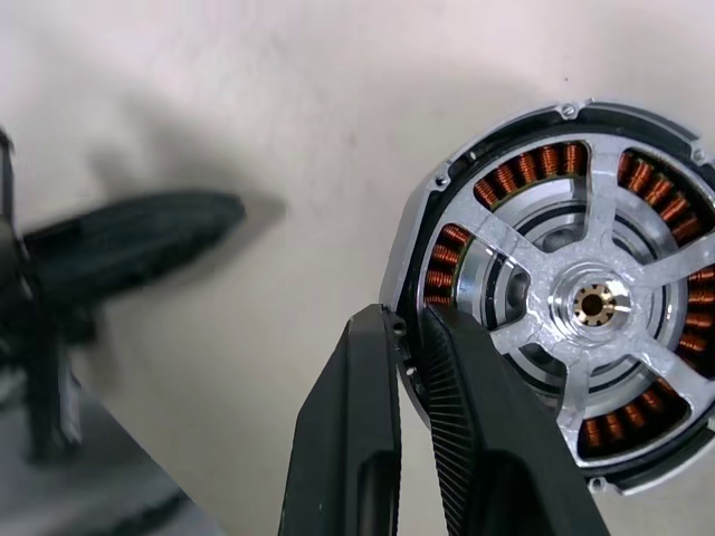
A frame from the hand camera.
Operator: Find the distance between the surface at [139, 117] and the camera.
Robot: 8.2 inches
Operator: How far does the surface at [121, 361] sit from the surface at [139, 117]?
Robot: 4.5 inches
Operator: Which sits closer to the camera, the surface at [173, 241] or the surface at [580, 293], in this frame?
Robot: the surface at [580, 293]
Operator: Compute the depth of the surface at [121, 361] in camera coordinates.
Robot: 6.9 inches
